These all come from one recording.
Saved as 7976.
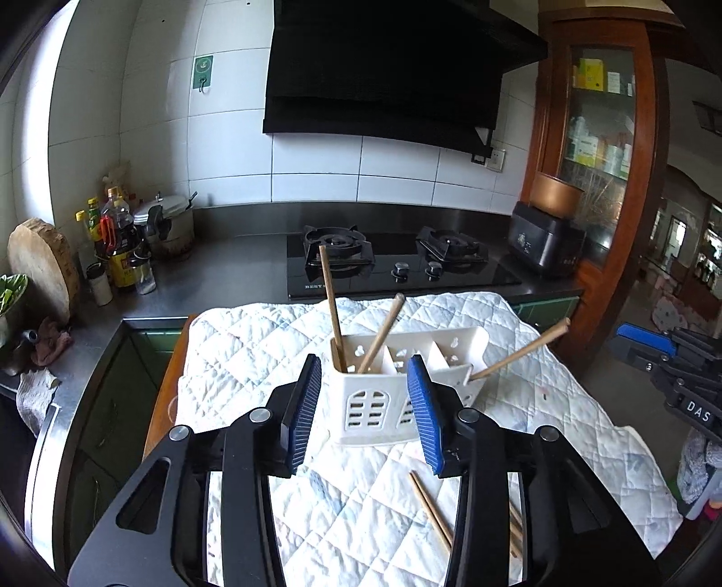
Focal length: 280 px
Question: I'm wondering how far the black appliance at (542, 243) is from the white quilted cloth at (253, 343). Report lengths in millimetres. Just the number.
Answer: 965

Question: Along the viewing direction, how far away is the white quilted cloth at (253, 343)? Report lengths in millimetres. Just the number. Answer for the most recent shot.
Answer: 462

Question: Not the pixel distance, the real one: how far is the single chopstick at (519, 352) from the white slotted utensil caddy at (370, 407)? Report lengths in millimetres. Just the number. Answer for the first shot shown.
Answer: 167

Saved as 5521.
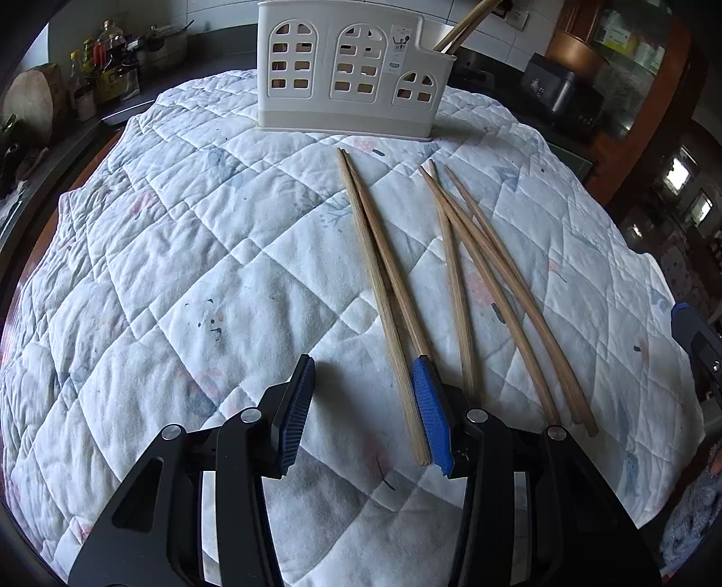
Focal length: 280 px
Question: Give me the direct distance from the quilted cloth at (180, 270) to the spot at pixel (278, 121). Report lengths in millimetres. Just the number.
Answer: 185

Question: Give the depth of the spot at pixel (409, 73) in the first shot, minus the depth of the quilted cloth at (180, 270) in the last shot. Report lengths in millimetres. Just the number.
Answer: 587

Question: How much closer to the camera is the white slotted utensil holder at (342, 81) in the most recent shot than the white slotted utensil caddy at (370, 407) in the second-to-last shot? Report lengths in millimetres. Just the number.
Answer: 73

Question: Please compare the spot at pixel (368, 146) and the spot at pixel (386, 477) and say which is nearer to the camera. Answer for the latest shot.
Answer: spot at pixel (386, 477)

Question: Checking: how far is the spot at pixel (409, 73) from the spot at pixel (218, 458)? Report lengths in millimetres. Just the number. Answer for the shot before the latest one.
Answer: 1051

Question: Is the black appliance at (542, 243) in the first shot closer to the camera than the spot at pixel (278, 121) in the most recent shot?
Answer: no

